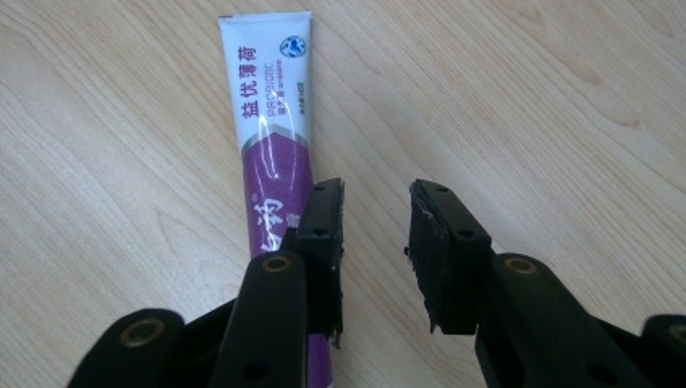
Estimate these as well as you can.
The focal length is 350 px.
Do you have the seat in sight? No
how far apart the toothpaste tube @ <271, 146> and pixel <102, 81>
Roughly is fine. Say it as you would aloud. Ninety-two millimetres
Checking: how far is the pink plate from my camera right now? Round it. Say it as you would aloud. Can't see any pink plate
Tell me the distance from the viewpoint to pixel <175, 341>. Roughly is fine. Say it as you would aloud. Fifty-six millimetres
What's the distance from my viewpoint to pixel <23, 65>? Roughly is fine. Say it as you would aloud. One hundred sixty-four millimetres
